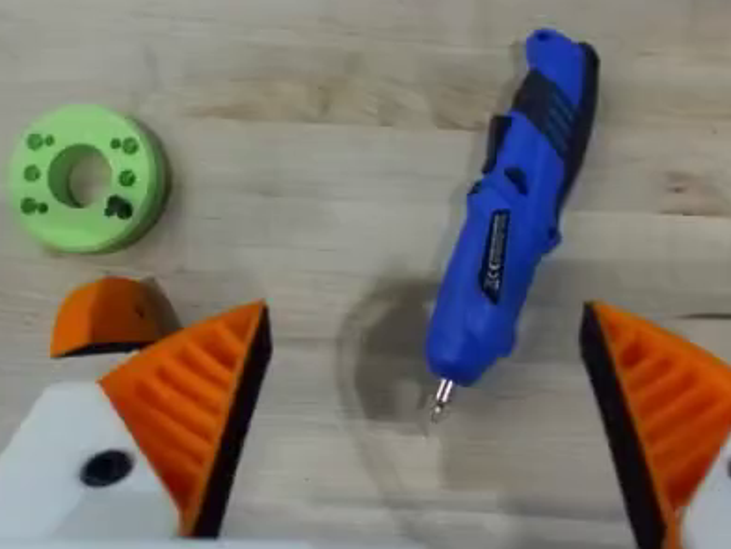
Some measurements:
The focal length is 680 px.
Input: camera to the spot at column 382, row 309 distance pls
Output: 16.1 inches
Input: What's the depth to the spot at column 421, row 287?
Output: 16.0 inches
Input: Estimate the camera's range to the spot at column 281, row 397.
Output: 16.2 inches
